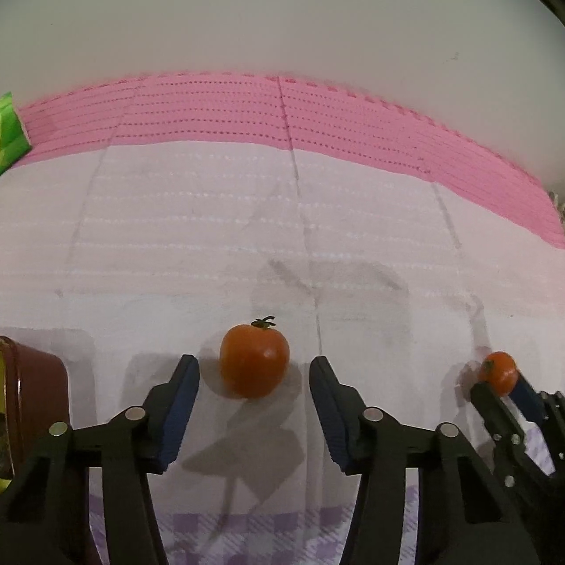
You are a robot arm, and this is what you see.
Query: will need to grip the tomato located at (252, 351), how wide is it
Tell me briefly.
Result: Best guess: 0.031 m.
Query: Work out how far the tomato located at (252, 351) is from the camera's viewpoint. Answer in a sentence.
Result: It's roughly 0.108 m from the lens.
